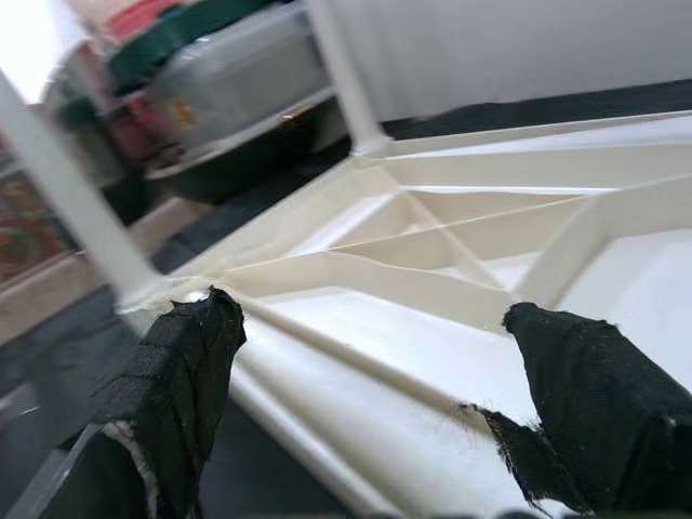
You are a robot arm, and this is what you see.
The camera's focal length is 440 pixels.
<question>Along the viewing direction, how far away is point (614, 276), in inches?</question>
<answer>9.1 in.</answer>
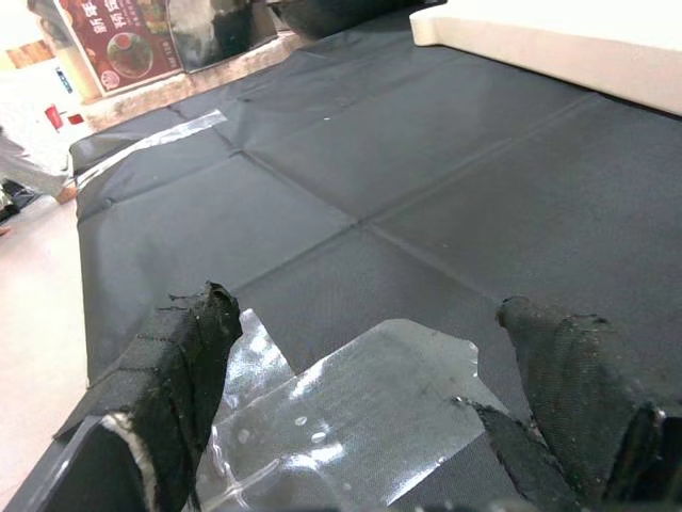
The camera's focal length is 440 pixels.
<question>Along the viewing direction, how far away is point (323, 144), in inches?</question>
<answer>13.3 in.</answer>
